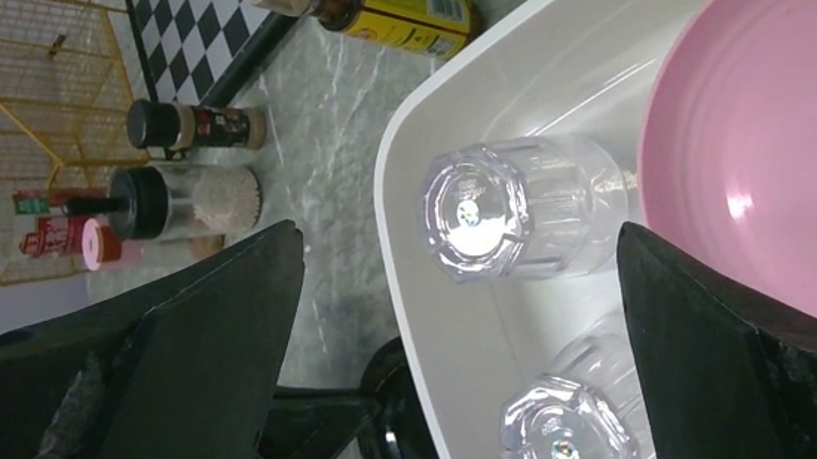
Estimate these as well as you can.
Question: What displacement of the black round bottle cap located at (153,122), in camera-frame left/right, up/down and forward/back, would make it coincide with the pink plate located at (793,147)? In cm, please. Count right and up and forward as positive.
Answer: 39.8, -2.5, -20.3

Question: Is the black round bottle cap located at (153,122) over 7.8cm wide?
Answer: nope

